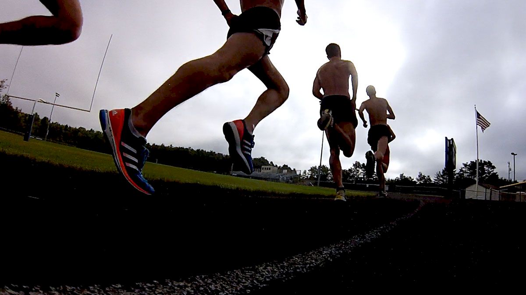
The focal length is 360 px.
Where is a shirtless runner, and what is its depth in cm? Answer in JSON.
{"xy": [337, 110], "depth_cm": 374.7}
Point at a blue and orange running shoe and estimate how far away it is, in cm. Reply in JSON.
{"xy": [126, 146], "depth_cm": 120.8}
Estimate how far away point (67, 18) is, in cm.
123.6
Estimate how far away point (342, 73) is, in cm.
385.5
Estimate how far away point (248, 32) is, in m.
1.34
